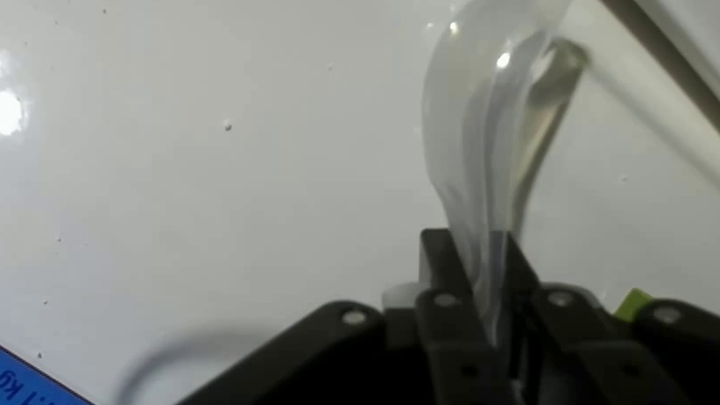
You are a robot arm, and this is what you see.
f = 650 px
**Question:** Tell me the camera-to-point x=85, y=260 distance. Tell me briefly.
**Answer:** Point x=85, y=260 is at a depth of 22.8 centimetres.

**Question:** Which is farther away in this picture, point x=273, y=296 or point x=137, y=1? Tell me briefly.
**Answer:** Given point x=273, y=296 and point x=137, y=1, the farther one from the lens is point x=273, y=296.

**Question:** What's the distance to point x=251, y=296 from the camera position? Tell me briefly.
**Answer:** Point x=251, y=296 is at a depth of 22.7 centimetres.

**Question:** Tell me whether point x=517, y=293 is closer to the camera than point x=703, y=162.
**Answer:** yes

